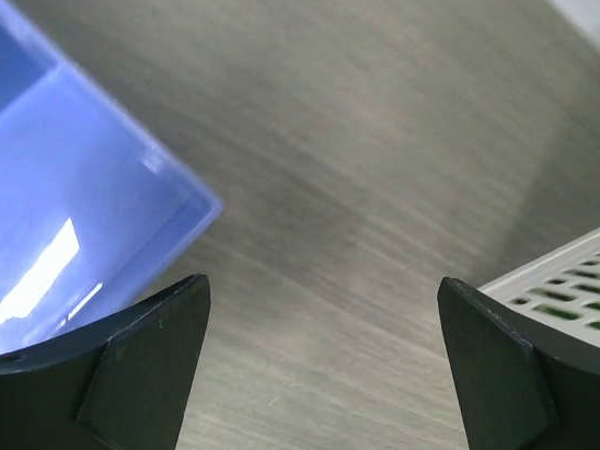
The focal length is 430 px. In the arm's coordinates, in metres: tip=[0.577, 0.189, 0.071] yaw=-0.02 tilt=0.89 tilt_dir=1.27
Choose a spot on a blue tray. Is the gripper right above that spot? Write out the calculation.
Blue tray: at (88, 207)
Where the gripper would land: (287, 270)
Error right in the picture ≈ -0.080 m
Error up in the picture ≈ 0.026 m
Picture right, in the arm's axes = (cos(yaw), sin(yaw)) = (cos(-0.02), sin(-0.02)) = (1.000, -0.020)
Picture up, in the arm's axes = (-sin(yaw), cos(yaw)) = (0.020, 1.000)
Move = error right · picture right + error up · picture up = -0.080 · (1.000, -0.020) + 0.026 · (0.020, 1.000) = (-0.079, 0.028) m
New position = tip + move = (0.577, 0.189) + (-0.079, 0.028) = (0.498, 0.217) m
Distance to move = √((-0.079)² + 0.028²) = 0.084 m
Lined up (within 0.02 m)? 0.084 ≥ 0.02, so no
